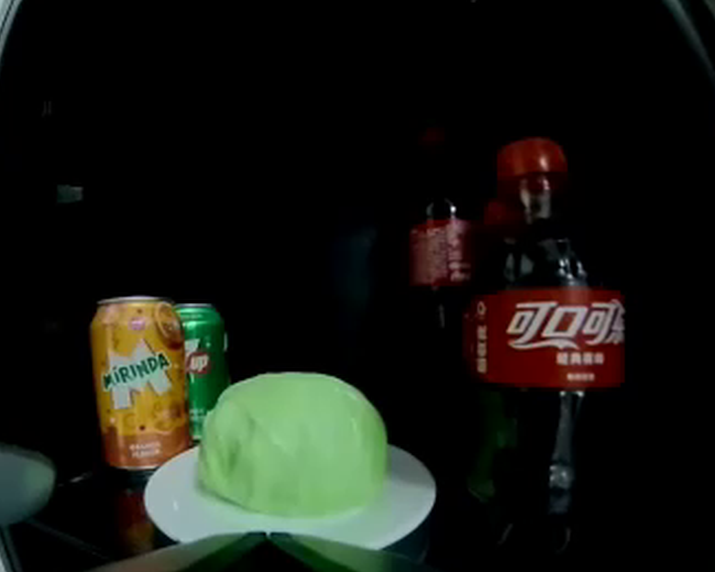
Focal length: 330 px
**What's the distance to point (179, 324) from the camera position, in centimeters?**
19.5 cm

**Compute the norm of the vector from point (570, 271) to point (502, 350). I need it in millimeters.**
34 mm

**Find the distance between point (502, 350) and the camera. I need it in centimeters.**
11.2 cm

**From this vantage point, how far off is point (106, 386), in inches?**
6.0 in

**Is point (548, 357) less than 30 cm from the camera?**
Yep

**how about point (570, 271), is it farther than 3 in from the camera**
Yep

